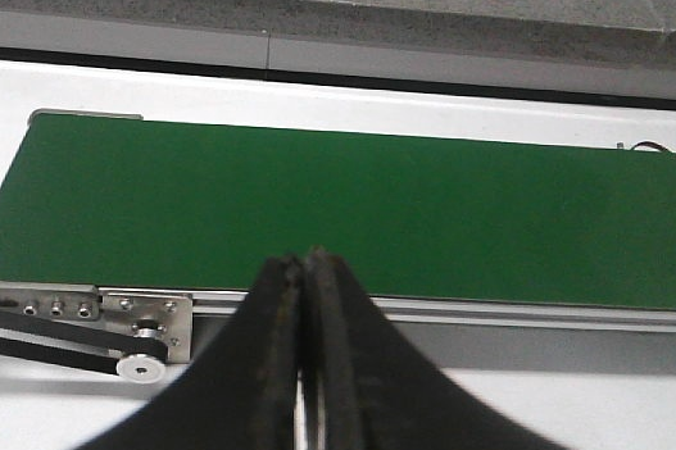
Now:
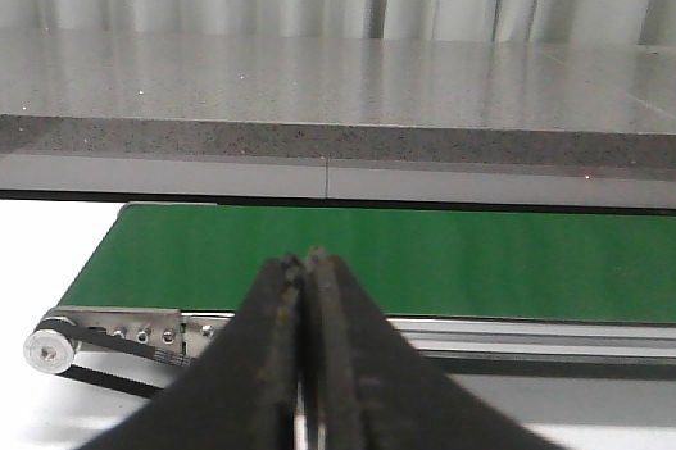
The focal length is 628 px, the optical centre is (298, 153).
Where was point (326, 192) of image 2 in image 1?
[267, 63]
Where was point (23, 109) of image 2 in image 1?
out of view
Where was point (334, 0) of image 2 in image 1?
out of view
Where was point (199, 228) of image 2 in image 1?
[120, 153]
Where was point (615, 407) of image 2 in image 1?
[518, 350]
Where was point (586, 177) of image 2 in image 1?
[537, 61]
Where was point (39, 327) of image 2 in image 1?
out of view
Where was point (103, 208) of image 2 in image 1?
[17, 72]
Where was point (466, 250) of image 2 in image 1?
[402, 194]
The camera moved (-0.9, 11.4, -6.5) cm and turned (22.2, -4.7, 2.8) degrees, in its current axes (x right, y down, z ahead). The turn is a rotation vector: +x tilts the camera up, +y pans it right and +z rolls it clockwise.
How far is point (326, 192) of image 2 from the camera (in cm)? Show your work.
Same point in image 1: (267, 63)
Lens distortion: small
Corrected for the turn = (267, 63) rotated by (-22.2, 4.7, -2.8) degrees = (321, 310)
Shift in y = 310 - 192 = 118 px
Pixels from centre = 310 - 153 = 157 px
Depth = (focal length × move down - pixels from centre × move ahead) / shift = (628 × 11.4 - 157 × (-6.5)) / 118 = (7159.2 - (-1020.5)) / 118 = 8179.7 / 118 = 69.3 cm
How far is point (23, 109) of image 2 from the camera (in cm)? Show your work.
Same point in image 1: out of view, so can't triangulate
Estimated depth ≈ 68.4 cm
